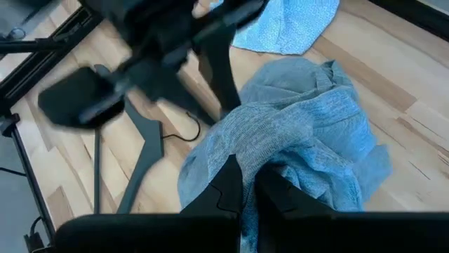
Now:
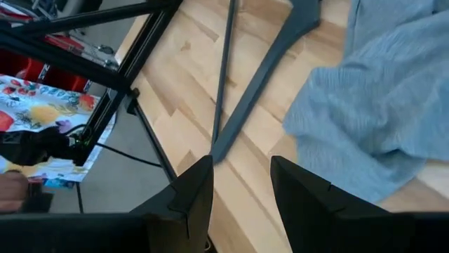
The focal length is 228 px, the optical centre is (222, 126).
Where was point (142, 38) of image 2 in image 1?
[29, 65]
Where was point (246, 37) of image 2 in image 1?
hidden
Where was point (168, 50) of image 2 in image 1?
hidden
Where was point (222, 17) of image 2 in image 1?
hidden
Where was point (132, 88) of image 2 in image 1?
[13, 112]
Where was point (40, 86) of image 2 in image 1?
out of view
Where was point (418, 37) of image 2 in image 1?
[195, 147]
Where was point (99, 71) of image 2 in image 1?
out of view
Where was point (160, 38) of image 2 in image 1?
[49, 71]
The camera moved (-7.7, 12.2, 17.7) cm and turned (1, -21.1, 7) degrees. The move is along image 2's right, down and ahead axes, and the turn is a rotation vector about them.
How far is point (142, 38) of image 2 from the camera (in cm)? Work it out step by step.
Match in image 1: (29, 65)
Lens distortion: small
Without the rotation = (29, 65) rotated by (-1, 21.1, -7) degrees = (139, 95)
Disparity in y = 95 − 38 = 57 px
Pixels from centre = 95 − 126 = -31 px
Depth = (focal length × move down − pixels from centre × move ahead) / disparity = (228 × 12.2 − (-31) × 17.7) / 57 = (2781.6 − (-548.7)) / 57 = 3330.3 / 57 = 58.4 cm
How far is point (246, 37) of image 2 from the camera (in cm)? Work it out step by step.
Match in image 1: hidden, so can't triangulate
Depth by eye ≈ 36.5 cm
